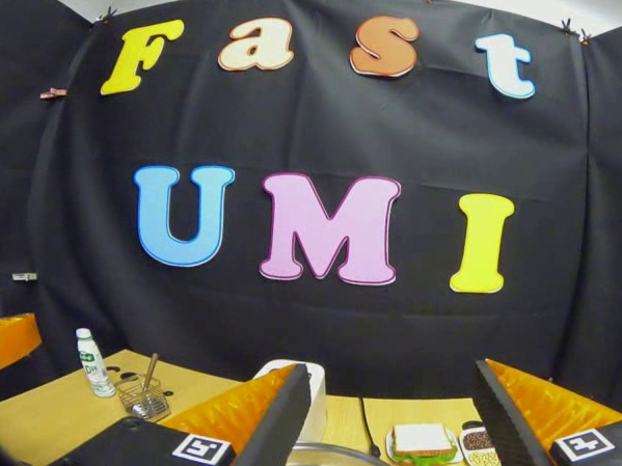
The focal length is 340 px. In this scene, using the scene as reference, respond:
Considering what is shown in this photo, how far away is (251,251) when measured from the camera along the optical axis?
0.942 metres

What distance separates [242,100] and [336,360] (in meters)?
0.909

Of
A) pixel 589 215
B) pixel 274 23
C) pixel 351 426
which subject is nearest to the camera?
pixel 351 426

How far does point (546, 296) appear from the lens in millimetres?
819

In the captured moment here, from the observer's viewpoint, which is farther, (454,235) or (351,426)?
(454,235)

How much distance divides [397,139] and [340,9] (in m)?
0.591

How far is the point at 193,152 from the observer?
947mm

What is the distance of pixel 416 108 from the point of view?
34.50 inches

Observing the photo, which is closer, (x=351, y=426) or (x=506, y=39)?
(x=351, y=426)

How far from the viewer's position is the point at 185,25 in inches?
37.60

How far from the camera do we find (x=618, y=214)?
690mm

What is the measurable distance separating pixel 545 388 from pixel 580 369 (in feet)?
3.493

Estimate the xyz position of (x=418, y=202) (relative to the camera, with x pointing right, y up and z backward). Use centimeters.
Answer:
(29.0, 9.2, -87.4)

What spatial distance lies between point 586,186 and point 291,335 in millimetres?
1063

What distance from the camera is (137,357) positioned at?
93.6cm

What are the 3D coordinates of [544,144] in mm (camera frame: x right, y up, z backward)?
(707, 312, -822)

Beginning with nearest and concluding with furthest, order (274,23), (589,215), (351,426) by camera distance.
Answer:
(351,426)
(589,215)
(274,23)

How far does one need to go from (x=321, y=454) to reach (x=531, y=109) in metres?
1.153

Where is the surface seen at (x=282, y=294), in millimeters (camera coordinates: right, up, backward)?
(-83, -193, -932)

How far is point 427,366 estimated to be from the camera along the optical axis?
2.871 ft

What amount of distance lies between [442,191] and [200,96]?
0.810 meters

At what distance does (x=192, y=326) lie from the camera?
3.156 ft

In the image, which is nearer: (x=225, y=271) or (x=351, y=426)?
(x=351, y=426)
